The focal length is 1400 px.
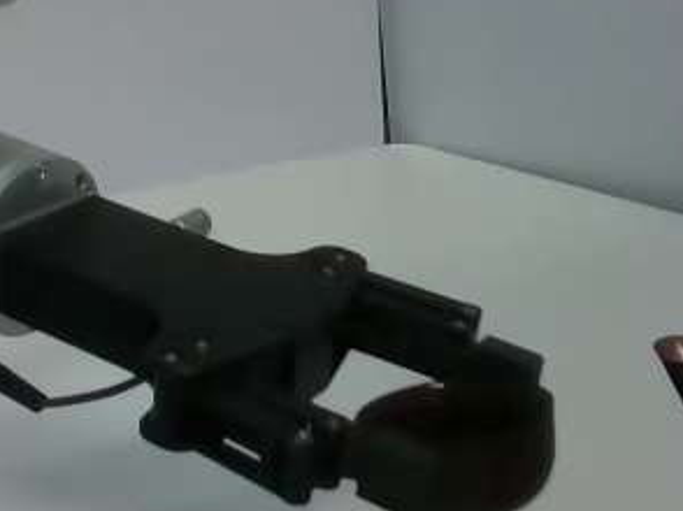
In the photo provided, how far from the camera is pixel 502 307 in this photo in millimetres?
648

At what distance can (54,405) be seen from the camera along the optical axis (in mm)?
548

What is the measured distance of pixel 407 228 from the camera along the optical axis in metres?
0.795

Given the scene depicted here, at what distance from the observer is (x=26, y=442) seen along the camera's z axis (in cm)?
52.7

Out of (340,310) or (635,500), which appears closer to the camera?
(340,310)

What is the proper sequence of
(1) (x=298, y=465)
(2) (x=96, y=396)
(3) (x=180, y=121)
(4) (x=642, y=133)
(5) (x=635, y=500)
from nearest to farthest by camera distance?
(1) (x=298, y=465) → (5) (x=635, y=500) → (2) (x=96, y=396) → (4) (x=642, y=133) → (3) (x=180, y=121)

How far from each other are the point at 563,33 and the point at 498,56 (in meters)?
0.067

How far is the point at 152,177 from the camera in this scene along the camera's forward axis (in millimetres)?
936

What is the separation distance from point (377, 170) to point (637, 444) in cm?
47.3

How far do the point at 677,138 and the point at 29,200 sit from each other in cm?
48.1

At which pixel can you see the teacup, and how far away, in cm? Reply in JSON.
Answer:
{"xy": [458, 447], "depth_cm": 33.0}

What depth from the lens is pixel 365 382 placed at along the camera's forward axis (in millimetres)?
566

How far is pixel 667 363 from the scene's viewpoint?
0.320 m

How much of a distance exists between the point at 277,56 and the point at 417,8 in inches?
3.97

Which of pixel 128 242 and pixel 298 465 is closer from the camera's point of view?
pixel 298 465

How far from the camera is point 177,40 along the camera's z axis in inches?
36.33

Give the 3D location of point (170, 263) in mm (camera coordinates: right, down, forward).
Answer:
(-46, 2, 374)

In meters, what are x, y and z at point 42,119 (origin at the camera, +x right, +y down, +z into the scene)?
(-0.189, -0.086, 0.890)
